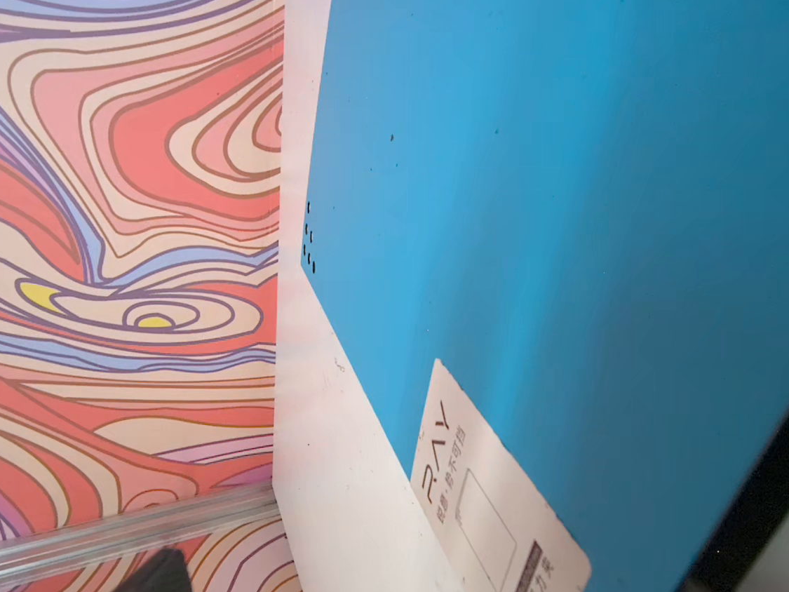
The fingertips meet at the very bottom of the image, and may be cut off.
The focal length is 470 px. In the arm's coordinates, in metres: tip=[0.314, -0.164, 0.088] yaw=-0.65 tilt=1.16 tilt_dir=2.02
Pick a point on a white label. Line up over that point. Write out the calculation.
White label: at (521, 565)
Where the gripper would land: (559, 536)
Error right in the image ~ -0.016 m
Error up in the image ~ -0.015 m
Image right, in the arm's axes = (cos(yaw), sin(yaw)) = (cos(-0.65), sin(-0.65)) = (0.796, -0.605)
Image up, in the arm's axes = (-sin(yaw), cos(yaw)) = (0.605, 0.796)
Move = error right * image right + error up * image up = -0.016 * (0.796, -0.605) + (-0.015) * (0.605, 0.796) = (-0.022, -0.002) m
Goal = tip + move = (0.314, -0.164) + (-0.022, -0.002) = (0.292, -0.166) m
Length of the move = sqrt((-0.022)**2 + (-0.002)**2) = 0.022 m
Already lined up (within 0.02 m)? 0.022 >= 0.02, so no
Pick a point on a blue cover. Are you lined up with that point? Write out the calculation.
Blue cover: at (647, 106)
Where the gripper would land: (559, 536)
Error right in the image ~ 0.023 m
Error up in the image ~ 0.087 m
Image right, in the arm's axes = (cos(yaw), sin(yaw)) = (cos(-0.65), sin(-0.65)) = (0.796, -0.605)
Image up, in the arm's axes = (-sin(yaw), cos(yaw)) = (0.605, 0.796)
Move = error right * image right + error up * image up = 0.023 * (0.796, -0.605) + 0.087 * (0.605, 0.796) = (0.071, 0.055) m
Goal = tip + move = (0.314, -0.164) + (0.071, 0.055) = (0.385, -0.109) m
Length of the move = sqrt(0.071**2 + 0.055**2) = 0.090 m
Lined up (within 0.02 m)? 0.090 >= 0.02, so no
